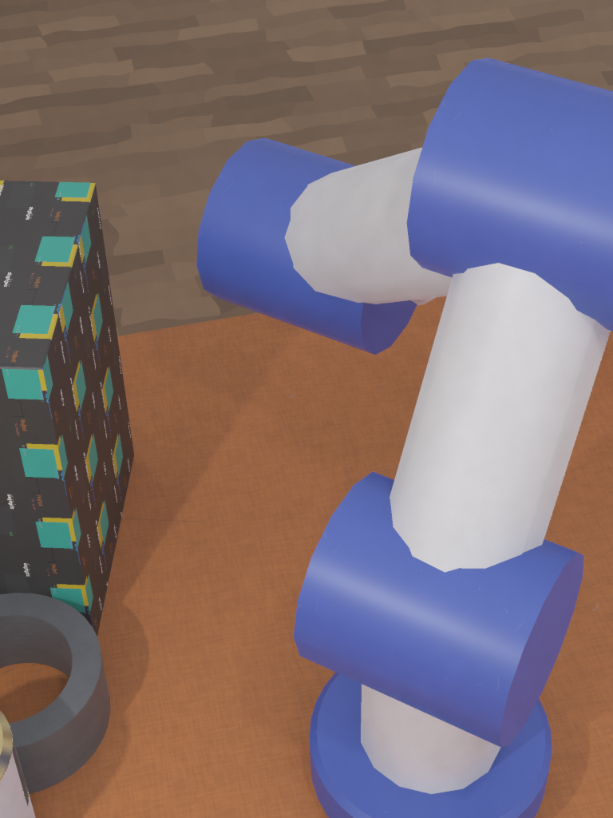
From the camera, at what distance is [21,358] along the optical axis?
0.747m

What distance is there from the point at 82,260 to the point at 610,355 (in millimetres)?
441

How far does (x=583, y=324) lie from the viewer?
0.661 meters

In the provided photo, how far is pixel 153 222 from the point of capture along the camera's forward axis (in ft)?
8.262

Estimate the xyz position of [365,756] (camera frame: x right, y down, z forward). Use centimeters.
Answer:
(3.3, 19.2, 80.4)

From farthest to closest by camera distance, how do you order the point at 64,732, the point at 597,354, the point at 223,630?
the point at 223,630 → the point at 64,732 → the point at 597,354

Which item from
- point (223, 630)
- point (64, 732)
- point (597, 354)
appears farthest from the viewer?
point (223, 630)

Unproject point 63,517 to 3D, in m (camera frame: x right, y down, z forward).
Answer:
(-0.137, 0.061, 0.822)

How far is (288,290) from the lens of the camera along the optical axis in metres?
0.853

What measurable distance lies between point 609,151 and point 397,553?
0.213 m

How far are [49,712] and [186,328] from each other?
38.6 centimetres

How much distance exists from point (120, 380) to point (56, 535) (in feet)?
0.507

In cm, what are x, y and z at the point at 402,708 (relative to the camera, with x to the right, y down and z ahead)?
(4.9, 15.2, 73.9)

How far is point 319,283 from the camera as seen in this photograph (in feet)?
2.730

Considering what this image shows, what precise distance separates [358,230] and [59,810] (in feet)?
1.201

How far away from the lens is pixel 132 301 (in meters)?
2.367

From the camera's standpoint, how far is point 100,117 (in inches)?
108.44

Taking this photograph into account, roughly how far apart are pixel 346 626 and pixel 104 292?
299 mm

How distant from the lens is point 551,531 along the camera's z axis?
964 mm

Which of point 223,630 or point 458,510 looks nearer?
point 458,510

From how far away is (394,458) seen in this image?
1014 millimetres

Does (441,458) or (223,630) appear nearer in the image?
(441,458)
